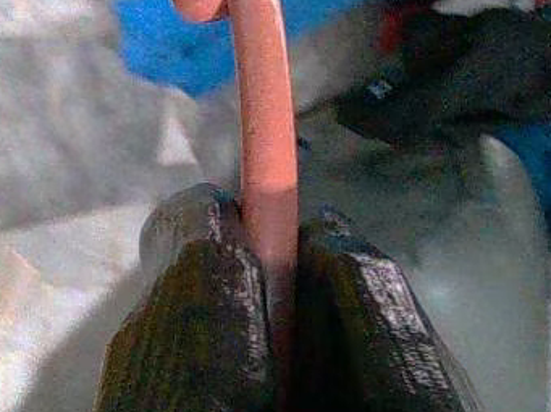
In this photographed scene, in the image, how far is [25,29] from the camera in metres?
0.985

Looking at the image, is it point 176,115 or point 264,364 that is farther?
point 176,115

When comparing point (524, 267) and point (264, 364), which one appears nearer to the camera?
point (264, 364)

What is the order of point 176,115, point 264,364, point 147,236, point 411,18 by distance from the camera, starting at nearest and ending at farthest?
point 264,364 < point 147,236 < point 411,18 < point 176,115

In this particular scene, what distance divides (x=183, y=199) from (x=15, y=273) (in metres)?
0.923

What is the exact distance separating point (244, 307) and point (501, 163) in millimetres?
1061

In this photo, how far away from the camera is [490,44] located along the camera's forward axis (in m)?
0.834

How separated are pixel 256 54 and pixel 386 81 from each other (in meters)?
0.829

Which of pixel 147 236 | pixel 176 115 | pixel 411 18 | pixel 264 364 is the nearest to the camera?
pixel 264 364

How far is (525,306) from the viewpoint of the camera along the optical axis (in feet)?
3.197

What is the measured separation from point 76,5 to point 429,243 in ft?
2.240

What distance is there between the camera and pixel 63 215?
1.004m

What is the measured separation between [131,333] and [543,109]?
2.963 ft

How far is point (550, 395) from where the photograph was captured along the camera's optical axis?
102.0cm

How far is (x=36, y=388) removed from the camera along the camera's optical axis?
929 millimetres

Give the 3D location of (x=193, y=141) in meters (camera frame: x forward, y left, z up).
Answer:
(1.258, 0.160, 0.125)

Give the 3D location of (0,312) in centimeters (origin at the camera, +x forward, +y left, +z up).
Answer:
(90.4, 39.4, -15.3)

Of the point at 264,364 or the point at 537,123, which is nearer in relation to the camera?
the point at 264,364

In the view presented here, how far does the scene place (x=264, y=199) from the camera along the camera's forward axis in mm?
83

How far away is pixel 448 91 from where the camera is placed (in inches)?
33.63

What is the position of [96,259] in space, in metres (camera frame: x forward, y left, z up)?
(1.040, 0.291, -0.086)

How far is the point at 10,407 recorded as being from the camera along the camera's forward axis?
0.896 meters

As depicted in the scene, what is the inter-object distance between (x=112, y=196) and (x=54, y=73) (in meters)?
0.220
